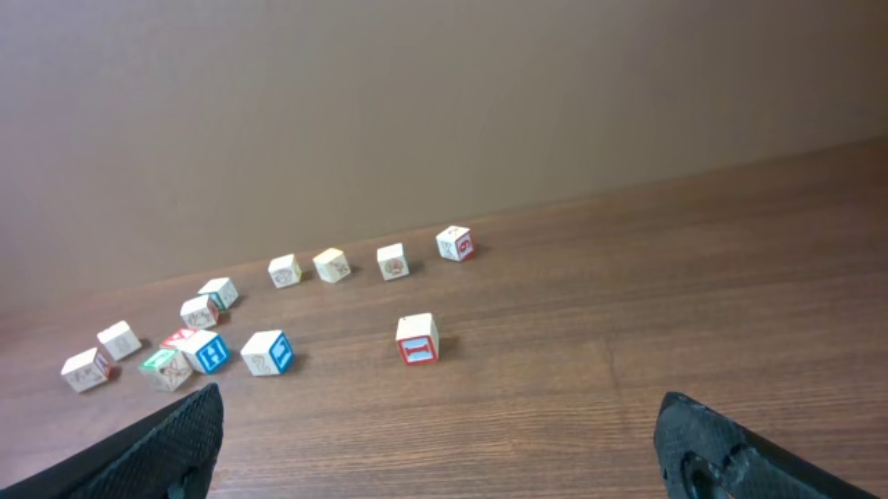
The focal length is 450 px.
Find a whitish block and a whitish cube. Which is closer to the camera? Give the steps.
Whitish block: at (118, 338), depth ≈ 51.3 cm
Whitish cube: at (164, 368), depth ≈ 43.0 cm
Comparison: 43.0 < 51.3
Answer: whitish cube
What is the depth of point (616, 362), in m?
0.331
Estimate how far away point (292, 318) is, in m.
0.505
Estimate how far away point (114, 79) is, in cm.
57.1
